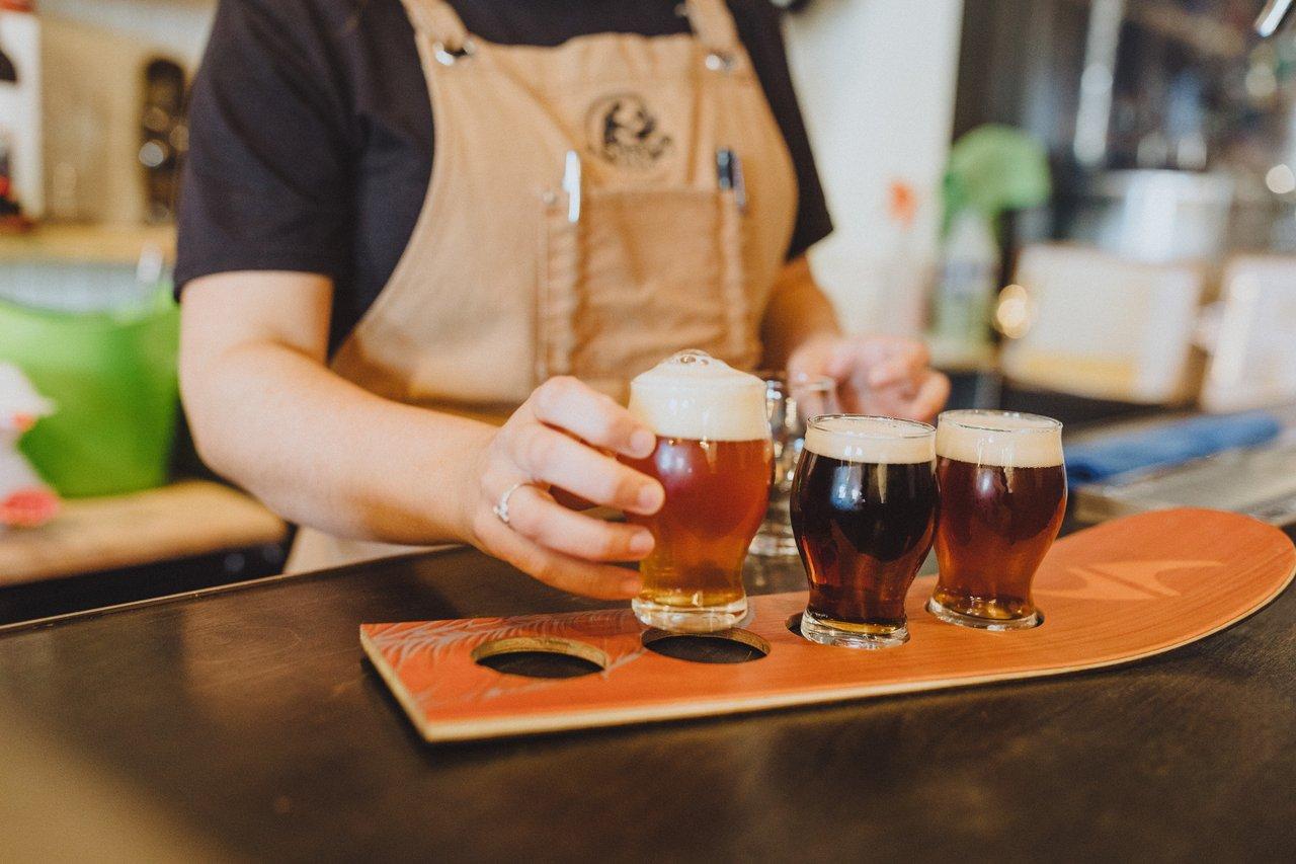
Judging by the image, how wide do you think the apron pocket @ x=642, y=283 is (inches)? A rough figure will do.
5 in
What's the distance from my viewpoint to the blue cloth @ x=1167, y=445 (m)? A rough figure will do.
1.07 m
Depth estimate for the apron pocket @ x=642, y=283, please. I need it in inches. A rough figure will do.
38 in
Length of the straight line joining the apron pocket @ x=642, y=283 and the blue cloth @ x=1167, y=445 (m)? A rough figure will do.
0.37 m
